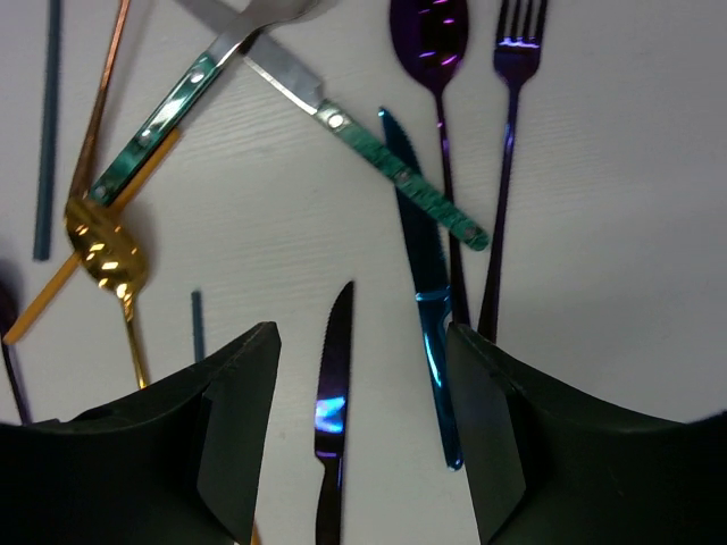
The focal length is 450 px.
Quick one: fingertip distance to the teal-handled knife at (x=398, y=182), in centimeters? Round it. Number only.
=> 11
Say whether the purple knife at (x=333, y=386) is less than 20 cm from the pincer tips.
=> yes
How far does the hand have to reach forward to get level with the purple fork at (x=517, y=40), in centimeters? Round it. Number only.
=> 15
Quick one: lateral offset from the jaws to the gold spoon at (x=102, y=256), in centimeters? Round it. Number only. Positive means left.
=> 15
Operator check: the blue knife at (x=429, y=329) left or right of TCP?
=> right
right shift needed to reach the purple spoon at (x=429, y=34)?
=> yes
